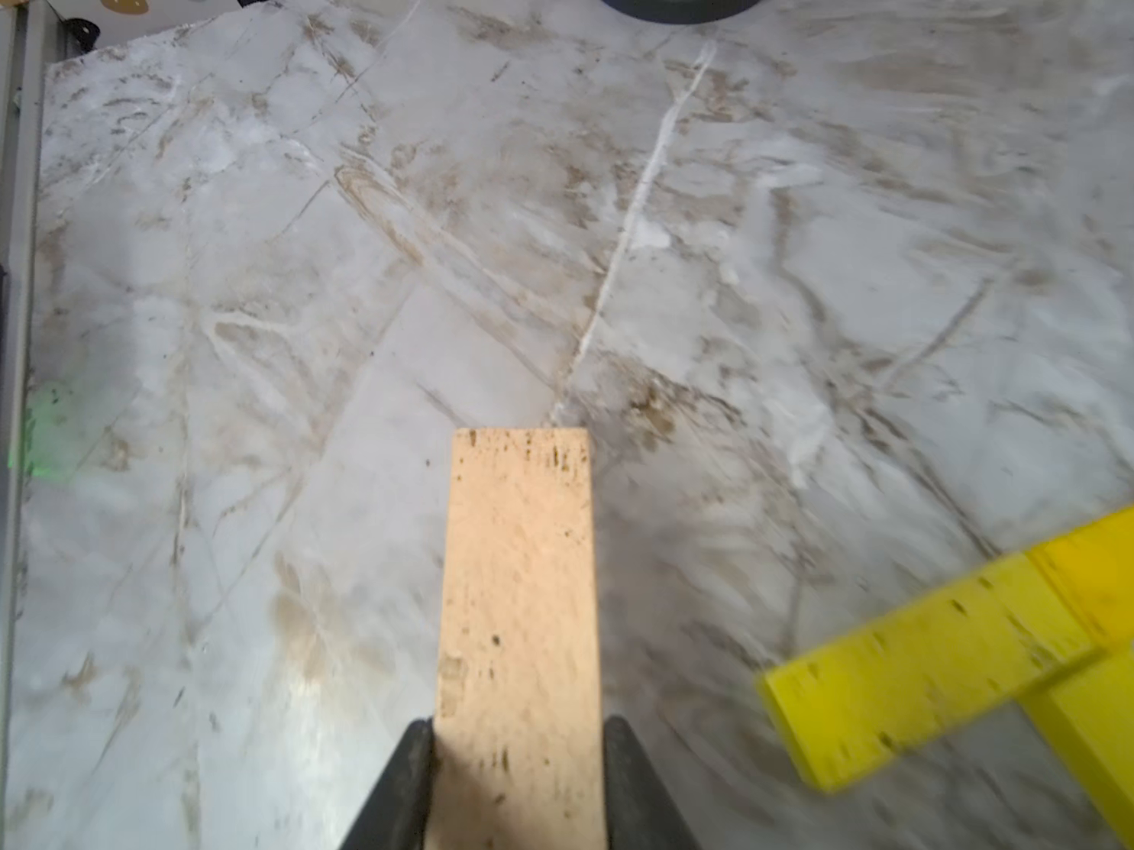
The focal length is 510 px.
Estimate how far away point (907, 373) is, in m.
0.196
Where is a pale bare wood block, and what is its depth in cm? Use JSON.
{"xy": [517, 816], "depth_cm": 8.2}
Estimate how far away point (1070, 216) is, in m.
0.218
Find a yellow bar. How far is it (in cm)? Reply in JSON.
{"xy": [929, 666], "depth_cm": 14.6}
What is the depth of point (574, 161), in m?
0.250
